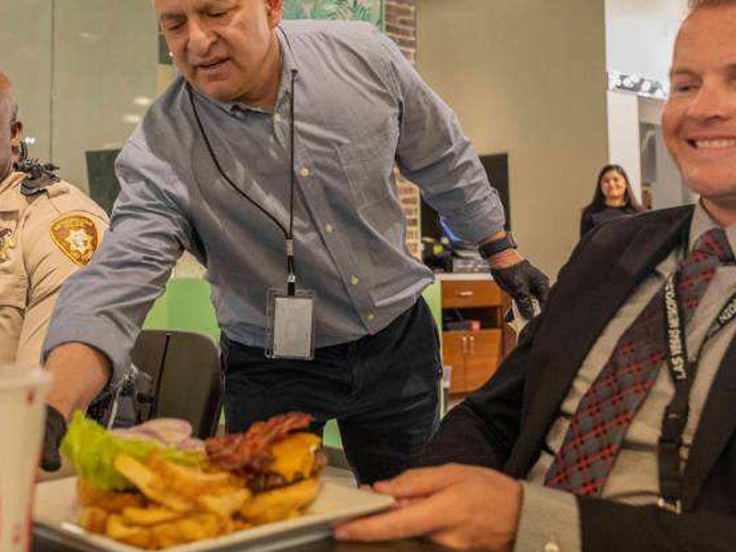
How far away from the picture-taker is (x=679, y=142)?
143cm

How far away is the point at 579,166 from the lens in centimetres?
907

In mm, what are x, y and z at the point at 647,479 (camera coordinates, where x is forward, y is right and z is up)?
(1270, 361, -263)

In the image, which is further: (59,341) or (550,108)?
(550,108)

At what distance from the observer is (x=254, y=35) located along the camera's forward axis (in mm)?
1923

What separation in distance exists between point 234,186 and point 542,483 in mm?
995

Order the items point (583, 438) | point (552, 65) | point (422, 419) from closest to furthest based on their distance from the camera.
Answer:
point (583, 438) < point (422, 419) < point (552, 65)

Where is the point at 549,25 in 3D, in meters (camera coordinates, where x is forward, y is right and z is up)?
(9.29, 1.74, 2.42)

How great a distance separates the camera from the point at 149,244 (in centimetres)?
183

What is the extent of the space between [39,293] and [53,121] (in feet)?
12.2

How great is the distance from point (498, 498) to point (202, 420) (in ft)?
3.72

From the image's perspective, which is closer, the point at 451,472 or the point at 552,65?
the point at 451,472

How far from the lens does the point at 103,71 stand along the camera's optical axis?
582cm

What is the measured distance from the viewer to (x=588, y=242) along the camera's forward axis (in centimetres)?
166

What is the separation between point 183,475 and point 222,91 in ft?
4.11

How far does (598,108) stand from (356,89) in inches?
279

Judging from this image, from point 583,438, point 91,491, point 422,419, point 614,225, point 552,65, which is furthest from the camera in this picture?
point 552,65

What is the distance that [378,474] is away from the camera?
2325 mm

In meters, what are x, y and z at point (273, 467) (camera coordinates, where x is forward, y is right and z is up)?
(0.92, -0.09, -0.18)

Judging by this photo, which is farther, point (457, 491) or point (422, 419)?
point (422, 419)

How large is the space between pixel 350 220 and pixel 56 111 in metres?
4.05

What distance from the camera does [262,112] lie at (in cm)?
210

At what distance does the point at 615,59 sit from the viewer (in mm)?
8941
